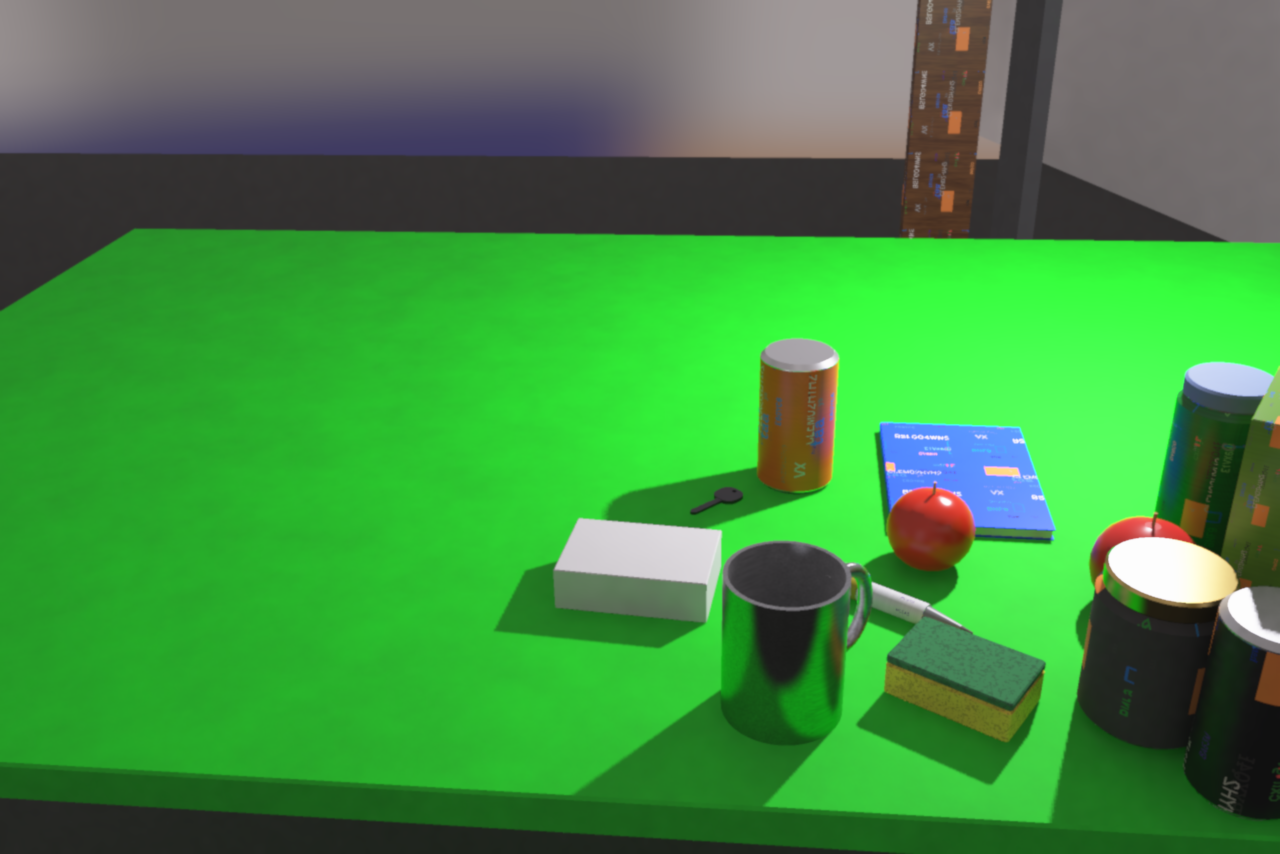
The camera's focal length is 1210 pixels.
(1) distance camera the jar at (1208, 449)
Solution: 35.3 in.
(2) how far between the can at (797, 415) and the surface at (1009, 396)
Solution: 12.7 in.
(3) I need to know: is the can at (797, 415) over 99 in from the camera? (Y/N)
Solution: N.
